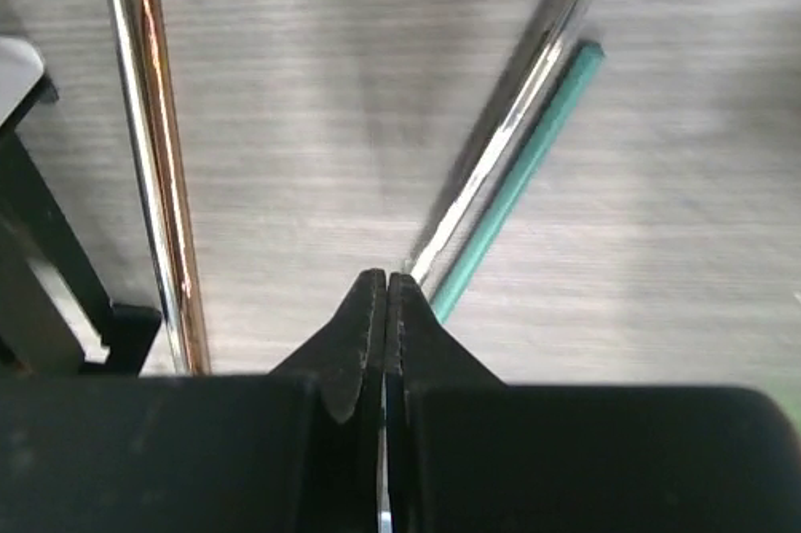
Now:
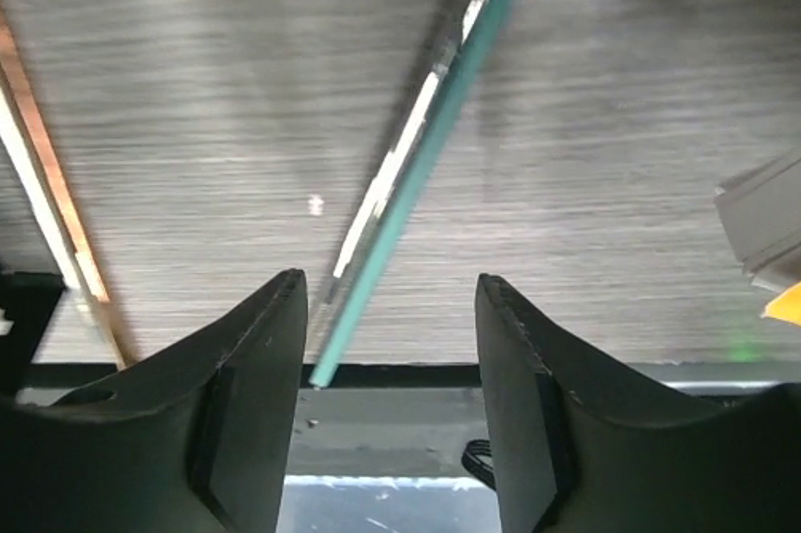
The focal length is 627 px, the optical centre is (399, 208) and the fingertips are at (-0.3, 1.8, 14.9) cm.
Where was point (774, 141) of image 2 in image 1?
out of view
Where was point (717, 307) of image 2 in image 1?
[772, 383]
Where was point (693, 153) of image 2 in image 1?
[766, 251]
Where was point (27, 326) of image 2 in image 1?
[129, 354]
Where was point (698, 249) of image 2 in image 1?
[760, 333]
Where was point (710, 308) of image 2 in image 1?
[766, 383]
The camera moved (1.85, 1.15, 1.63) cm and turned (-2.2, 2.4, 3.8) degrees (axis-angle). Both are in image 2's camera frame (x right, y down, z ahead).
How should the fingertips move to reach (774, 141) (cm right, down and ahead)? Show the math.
Match in image 1: out of view, so can't triangulate
Estimated depth ≈ 14.2 cm
Right of the camera = (x − centre x) × depth ÷ focal length = (774 − 399) × 14.2 ÷ 627 = 8.5 cm
Down from the camera = (y − centre y) × depth ÷ focal length = (141 − 208) × 14.2 ÷ 627 = -1.5 cm
From the fingertips = (right, down, depth) − fingertips = (8.5, -1.5, 14.2) − (-0.3, 1.8, 14.9) = (8.8, -3.3, -0.7) cm
Would the fingertips close on that exact spot? no
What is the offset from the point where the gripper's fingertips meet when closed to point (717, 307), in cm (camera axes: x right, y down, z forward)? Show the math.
Match in image 1: (772, 383)
Lens distortion: small, but the point shifts too little to triangulate reliably
Estimated depth ≈ 19.6 cm
Right of the camera = (x − centre x) × depth ÷ focal length = (717 − 399) × 19.6 ÷ 627 = 9.9 cm
Down from the camera = (y − centre y) × depth ÷ focal length = (307 − 208) × 19.6 ÷ 627 = 3.1 cm
From the fingertips = (right, down, depth) − fingertips = (9.9, 3.1, 19.6) − (-0.3, 1.8, 14.9) = (10.2, 1.3, 4.7) cm
Would the fingertips close on that exact spot? no
